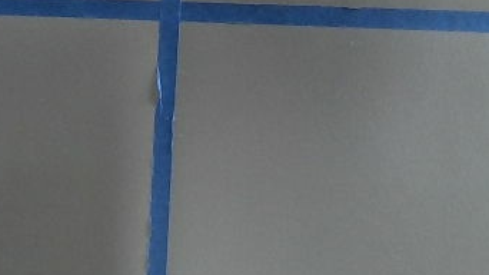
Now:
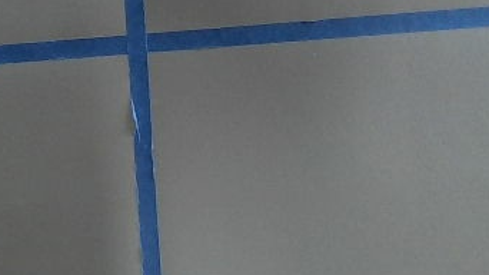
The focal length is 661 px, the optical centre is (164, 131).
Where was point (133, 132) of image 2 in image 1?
[156, 101]
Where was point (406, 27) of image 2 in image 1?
[450, 26]
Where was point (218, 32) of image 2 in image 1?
[255, 8]
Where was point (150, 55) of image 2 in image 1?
[183, 24]
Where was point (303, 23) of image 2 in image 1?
[344, 9]
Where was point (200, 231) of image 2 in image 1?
[213, 210]
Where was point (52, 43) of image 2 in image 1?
[82, 0]
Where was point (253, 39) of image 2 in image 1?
[291, 19]
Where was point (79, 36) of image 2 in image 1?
out of view
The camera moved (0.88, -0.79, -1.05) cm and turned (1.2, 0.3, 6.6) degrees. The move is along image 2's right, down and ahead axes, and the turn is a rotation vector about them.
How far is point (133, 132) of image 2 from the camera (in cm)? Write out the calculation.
In image 1: (156, 101)
Lens distortion: small
Corrected for the turn = (156, 101) rotated by (-1.2, -0.3, -6.6) degrees = (150, 116)
Shift in x = 150 − 133 = 17 px
Pixels from centre = 150 − 164 = -14 px
Depth = (focal length × move right − pixels from centre × move ahead) / shift = (661 × 0.88 − (-14) × (-1.05)) / 17 = (581.68 − 14.7) / 17 = 566.98 / 17 = 33.4 cm
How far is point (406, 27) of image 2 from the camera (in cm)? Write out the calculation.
In image 1: (450, 26)
Lens distortion: small
Corrected for the turn = (450, 26) rotated by (-1.2, -0.3, -6.6) degrees = (432, 9)
Shift in x = 432 − 406 = 26 px
Pixels from centre = 432 − 164 = 268 px
Depth = (focal length × move right − pixels from centre × move ahead) / shift = (661 × 0.88 − 268 × (-1.05)) / 26 = (581.68 − (-281.4)) / 26 = 863.08 / 26 = 33.2 cm
